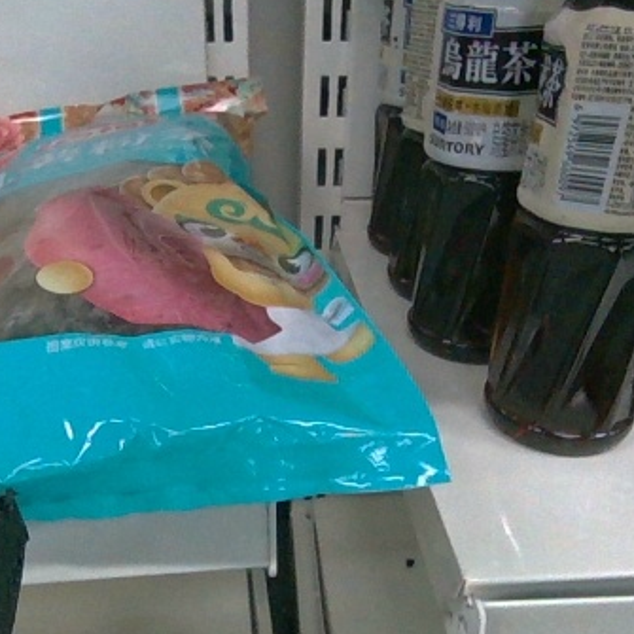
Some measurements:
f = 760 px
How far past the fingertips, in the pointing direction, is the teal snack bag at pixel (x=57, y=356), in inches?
About 4.5 in.

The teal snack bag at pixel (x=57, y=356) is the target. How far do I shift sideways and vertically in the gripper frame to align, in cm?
6.8 cm left, 4.1 cm down.

